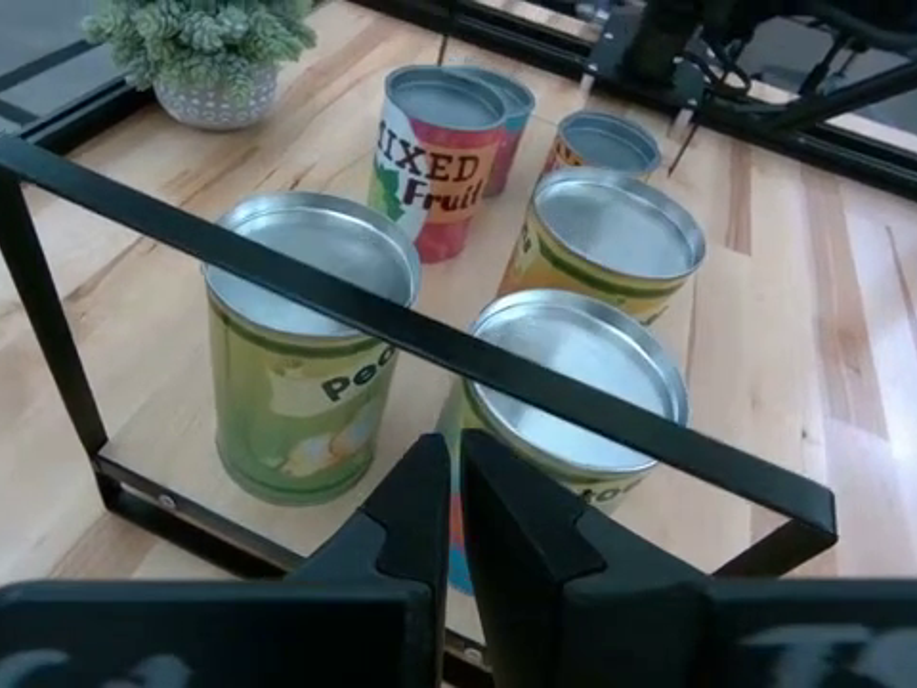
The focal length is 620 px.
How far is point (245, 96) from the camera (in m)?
0.443
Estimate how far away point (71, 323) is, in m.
0.341
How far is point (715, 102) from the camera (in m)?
0.650
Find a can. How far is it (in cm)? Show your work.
Position in the image: (446, 111)
Endpoints: (375, 154), (488, 173)
Span in the image = √((488 − 375)² + (173 − 154)²) = 115 px
Physical span ≈ 6.0 cm
Depth = focal length × physical span / span in the image = 620 × 6.0 / 115 = 32.3 cm
